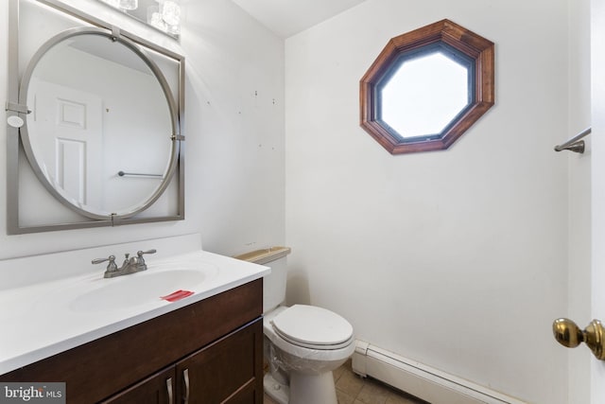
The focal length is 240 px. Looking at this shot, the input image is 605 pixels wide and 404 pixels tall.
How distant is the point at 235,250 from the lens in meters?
1.55

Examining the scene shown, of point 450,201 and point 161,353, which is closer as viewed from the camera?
point 161,353

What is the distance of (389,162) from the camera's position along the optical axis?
1478 mm

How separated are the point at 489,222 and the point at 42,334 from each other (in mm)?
1680

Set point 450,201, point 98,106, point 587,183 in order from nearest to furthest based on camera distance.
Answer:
point 587,183 < point 98,106 < point 450,201

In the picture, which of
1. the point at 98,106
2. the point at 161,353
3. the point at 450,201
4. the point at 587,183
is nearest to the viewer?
the point at 161,353

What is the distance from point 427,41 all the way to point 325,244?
1375 mm

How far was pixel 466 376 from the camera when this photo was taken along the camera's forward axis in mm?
1267

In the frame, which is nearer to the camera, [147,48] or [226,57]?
[147,48]

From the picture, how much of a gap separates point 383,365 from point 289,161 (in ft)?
4.91

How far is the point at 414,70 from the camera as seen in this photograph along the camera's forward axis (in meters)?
1.46

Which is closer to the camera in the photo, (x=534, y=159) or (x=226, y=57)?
(x=534, y=159)

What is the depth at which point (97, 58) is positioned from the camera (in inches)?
40.0

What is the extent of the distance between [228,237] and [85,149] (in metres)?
0.80

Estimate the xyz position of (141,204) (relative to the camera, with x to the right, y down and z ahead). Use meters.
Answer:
(-0.75, 0.01, 1.13)

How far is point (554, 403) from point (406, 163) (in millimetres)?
1280

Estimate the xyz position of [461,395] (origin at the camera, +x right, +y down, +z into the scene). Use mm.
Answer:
(803, 972, 1226)

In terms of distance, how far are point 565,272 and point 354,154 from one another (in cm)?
116

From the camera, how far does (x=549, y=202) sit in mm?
1088

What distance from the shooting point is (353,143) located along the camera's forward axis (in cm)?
161

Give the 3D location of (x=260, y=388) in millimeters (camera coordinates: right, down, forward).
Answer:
(-177, 784, 1023)

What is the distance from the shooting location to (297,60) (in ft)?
6.06

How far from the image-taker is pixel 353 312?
1641 mm
